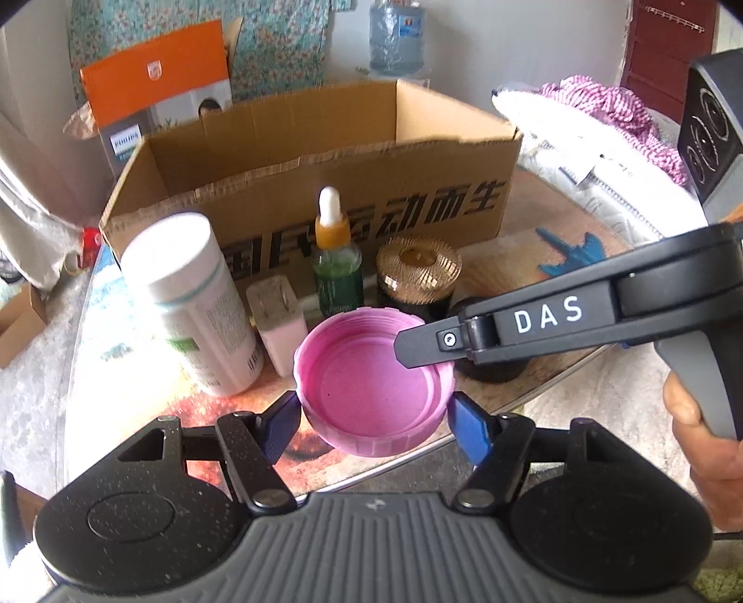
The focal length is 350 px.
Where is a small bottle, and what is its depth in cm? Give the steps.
Position in the image: (336, 260)
Edges: (314, 252), (360, 250)
Size in the image = sqrt((360 - 314)**2 + (252 - 250)**2) = 46 px
Physical size ~ 2.9 cm
Distance = focal length * physical size / size in the image = 350 * 2.9 / 46 = 22.1 cm
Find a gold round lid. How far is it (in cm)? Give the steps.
Position in the image: (416, 269)
Edges: (377, 270), (460, 270)
Size in the image = 460 - 377 = 83 px
Physical size ~ 5.6 cm
Distance = focal length * physical size / size in the image = 350 * 5.6 / 83 = 23.6 cm
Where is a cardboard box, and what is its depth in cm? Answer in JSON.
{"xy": [413, 160], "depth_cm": 21.7}
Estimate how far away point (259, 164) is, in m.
0.37
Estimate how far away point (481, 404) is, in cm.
21.0
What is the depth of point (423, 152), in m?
0.21
